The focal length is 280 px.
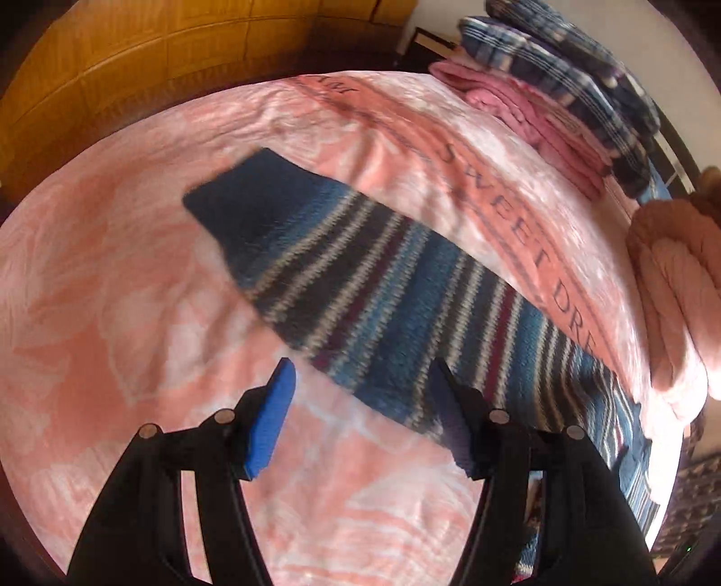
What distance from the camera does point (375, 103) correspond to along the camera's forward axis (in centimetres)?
30.8

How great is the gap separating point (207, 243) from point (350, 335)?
111 mm

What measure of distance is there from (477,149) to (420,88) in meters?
0.214

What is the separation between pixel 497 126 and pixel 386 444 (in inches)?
21.92

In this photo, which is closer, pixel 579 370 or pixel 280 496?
pixel 280 496

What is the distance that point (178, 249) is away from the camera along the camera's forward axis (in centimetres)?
15.2

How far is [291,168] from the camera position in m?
0.208

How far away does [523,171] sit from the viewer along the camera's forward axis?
0.352m

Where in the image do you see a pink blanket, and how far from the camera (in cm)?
(134, 315), 12.6 cm

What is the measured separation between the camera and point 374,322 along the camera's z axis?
17.1 centimetres

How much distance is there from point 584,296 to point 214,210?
0.425 m

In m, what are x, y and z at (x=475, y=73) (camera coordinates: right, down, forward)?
(0.256, -0.504, 0.435)

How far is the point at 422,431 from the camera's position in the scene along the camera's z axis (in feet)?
0.506

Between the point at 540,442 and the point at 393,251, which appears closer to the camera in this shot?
the point at 540,442

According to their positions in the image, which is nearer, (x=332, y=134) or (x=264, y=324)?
(x=264, y=324)

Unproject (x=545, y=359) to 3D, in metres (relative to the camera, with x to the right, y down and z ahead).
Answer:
(0.166, 0.058, 0.205)

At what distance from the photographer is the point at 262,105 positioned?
0.254m

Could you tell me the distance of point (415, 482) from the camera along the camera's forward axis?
0.141 m
